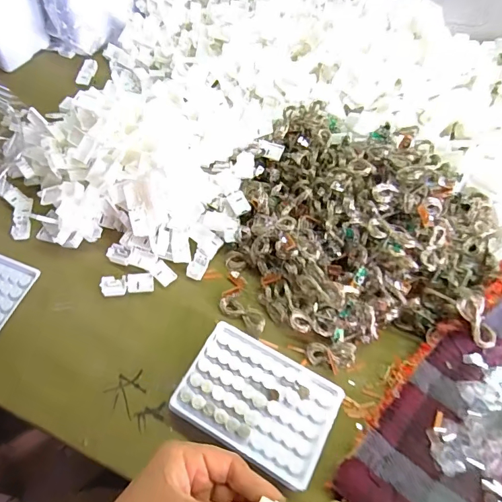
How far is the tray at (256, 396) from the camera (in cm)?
38.1
